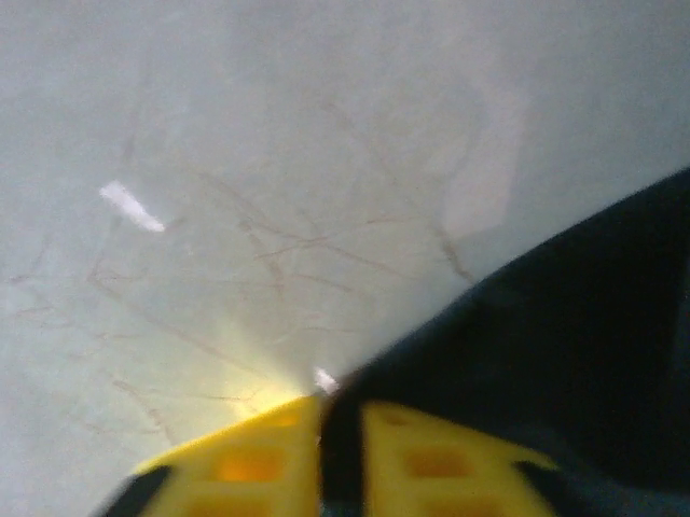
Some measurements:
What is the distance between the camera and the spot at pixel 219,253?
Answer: about 74 mm
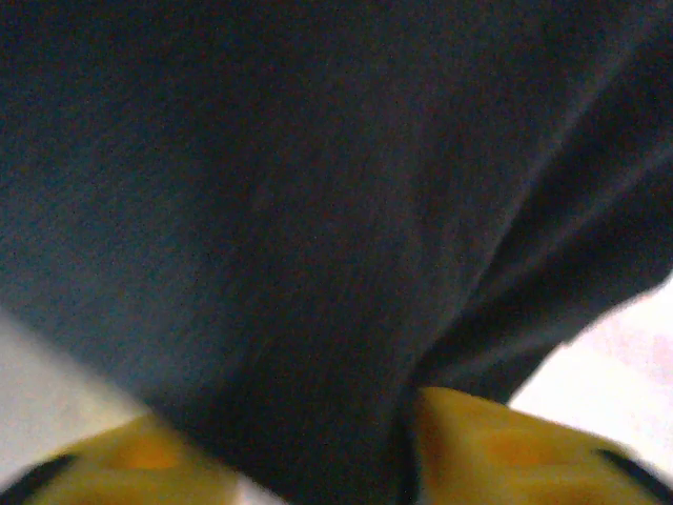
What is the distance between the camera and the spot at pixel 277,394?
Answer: about 78 mm
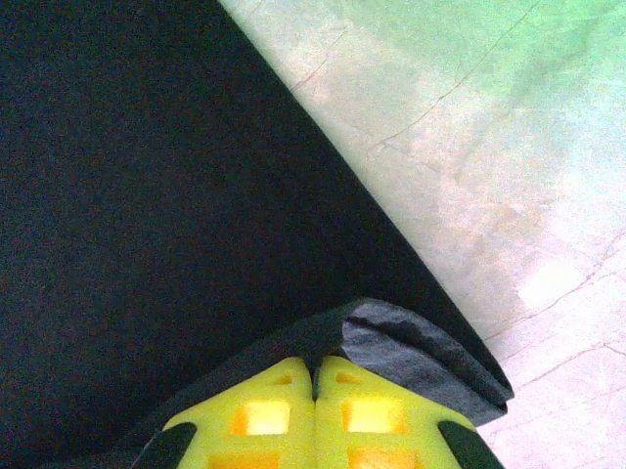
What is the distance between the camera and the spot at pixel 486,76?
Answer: about 119 mm
